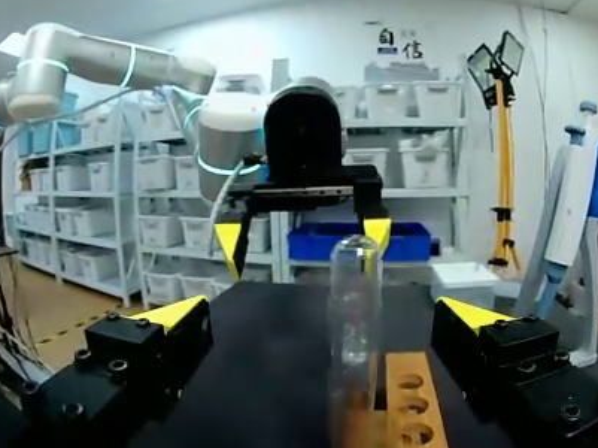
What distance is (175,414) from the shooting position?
271 millimetres

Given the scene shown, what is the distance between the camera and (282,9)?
2290 millimetres

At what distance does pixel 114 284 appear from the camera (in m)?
2.488

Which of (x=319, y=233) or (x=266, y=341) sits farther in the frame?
(x=319, y=233)

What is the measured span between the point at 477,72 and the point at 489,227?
1.154 meters

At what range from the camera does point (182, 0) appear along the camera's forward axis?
2167 millimetres

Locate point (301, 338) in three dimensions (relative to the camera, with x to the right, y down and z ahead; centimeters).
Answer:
(0.2, 17.6, 46.4)

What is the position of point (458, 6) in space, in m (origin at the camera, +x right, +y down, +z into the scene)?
(1.321, -1.799, 1.921)

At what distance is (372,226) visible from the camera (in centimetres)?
21.9

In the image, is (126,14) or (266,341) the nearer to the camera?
(266,341)

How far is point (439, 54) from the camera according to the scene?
2.031 meters

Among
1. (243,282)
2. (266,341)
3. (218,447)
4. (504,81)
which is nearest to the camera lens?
(218,447)

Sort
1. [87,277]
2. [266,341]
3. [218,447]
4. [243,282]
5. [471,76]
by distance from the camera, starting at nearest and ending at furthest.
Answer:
1. [218,447]
2. [266,341]
3. [243,282]
4. [471,76]
5. [87,277]

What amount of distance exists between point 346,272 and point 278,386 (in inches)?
11.37

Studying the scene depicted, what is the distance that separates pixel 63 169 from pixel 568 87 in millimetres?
4751

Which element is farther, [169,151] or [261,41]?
[169,151]

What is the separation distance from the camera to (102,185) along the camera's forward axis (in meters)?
2.271

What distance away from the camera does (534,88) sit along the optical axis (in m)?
1.845

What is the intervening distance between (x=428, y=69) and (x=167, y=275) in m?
2.516

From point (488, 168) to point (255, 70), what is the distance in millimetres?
2039

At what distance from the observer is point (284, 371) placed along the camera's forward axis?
37.1cm

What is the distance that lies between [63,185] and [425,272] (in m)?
3.324

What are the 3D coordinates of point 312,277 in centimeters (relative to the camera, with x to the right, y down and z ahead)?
(9.1, 37.2, 219.2)
